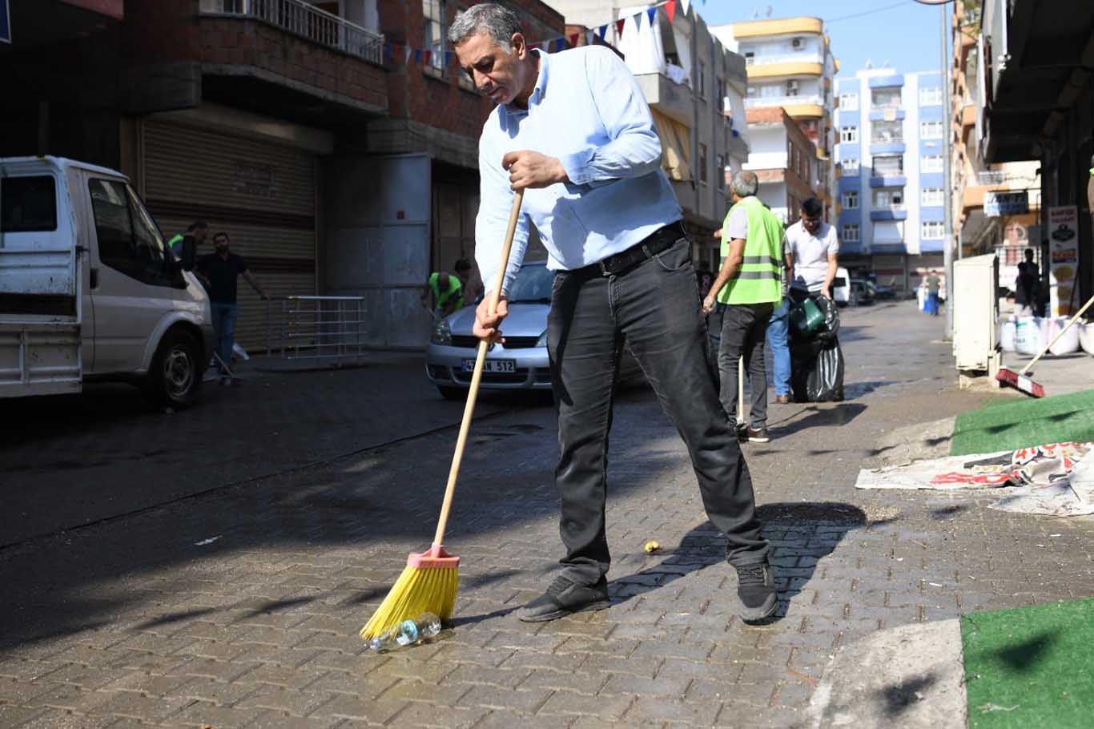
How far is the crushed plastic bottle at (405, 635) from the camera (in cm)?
368.0
